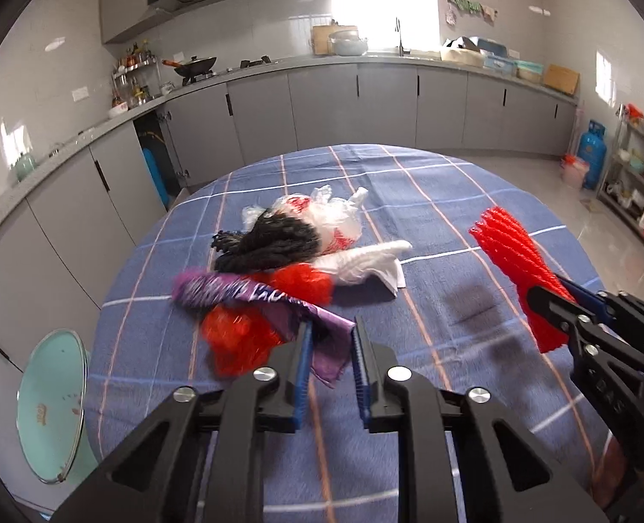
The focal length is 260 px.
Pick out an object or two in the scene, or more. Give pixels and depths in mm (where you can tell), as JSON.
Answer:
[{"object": "clear plastic bag", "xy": [333, 218]}, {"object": "black net", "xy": [273, 245]}, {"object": "white plastic bag", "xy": [367, 262], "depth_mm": 196}, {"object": "round tabletop", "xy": [435, 201], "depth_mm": 312}, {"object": "red mesh bag", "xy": [239, 341]}, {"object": "purple wrapper", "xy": [244, 292], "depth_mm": 157}]

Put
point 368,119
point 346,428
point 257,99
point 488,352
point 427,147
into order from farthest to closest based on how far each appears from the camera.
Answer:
point 427,147, point 368,119, point 257,99, point 488,352, point 346,428

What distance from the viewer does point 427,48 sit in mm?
1581

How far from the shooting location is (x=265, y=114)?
1461 mm

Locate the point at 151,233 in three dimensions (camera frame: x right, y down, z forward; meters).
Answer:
(-0.242, -0.039, 0.315)

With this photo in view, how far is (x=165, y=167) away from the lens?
59.99 inches

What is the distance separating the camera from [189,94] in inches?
49.50

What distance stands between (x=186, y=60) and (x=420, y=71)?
179.3 cm

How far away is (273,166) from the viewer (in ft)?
1.367

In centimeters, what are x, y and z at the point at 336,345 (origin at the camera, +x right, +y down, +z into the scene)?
(0.7, 3.9, 11.7)

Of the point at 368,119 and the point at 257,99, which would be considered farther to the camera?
the point at 368,119

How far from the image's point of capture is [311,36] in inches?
59.31

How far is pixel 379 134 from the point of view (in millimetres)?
1649

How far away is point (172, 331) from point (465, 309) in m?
0.251

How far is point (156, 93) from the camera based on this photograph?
1557mm

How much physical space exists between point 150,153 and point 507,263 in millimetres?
1879

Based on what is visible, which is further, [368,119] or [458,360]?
[368,119]
